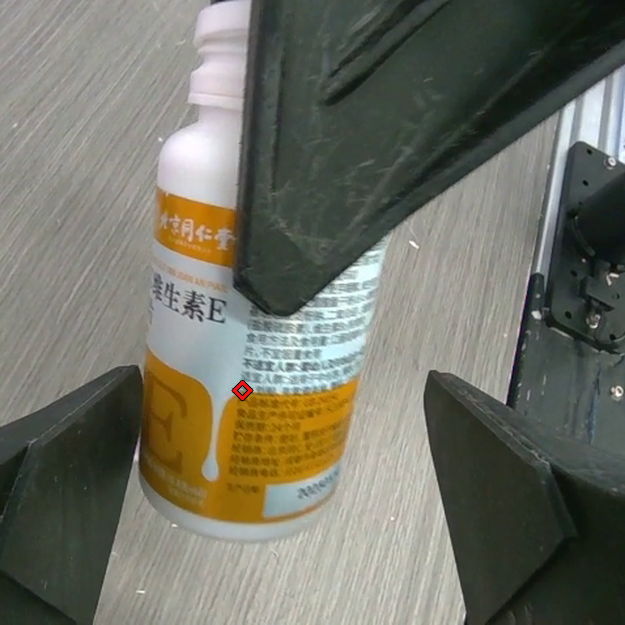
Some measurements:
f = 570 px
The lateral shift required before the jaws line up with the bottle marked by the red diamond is 7 millimetres to the left.
